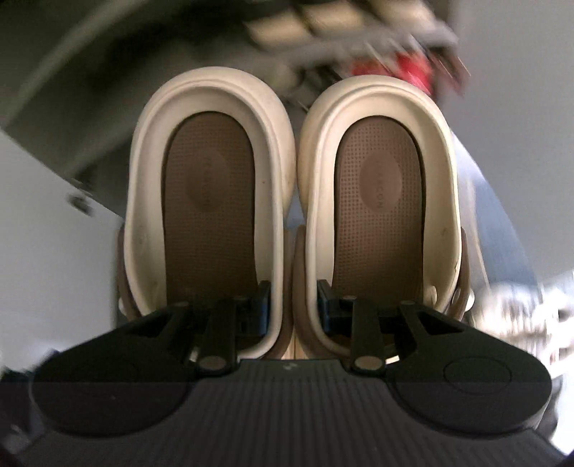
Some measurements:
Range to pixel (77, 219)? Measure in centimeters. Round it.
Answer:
~33 centimeters
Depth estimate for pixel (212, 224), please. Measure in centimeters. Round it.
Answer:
~15 centimeters
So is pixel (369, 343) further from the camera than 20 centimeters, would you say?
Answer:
No
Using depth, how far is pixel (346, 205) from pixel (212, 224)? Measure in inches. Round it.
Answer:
~3 inches
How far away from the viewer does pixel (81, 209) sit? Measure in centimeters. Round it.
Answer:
~34 centimeters
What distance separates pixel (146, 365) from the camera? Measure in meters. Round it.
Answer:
~0.05 meters
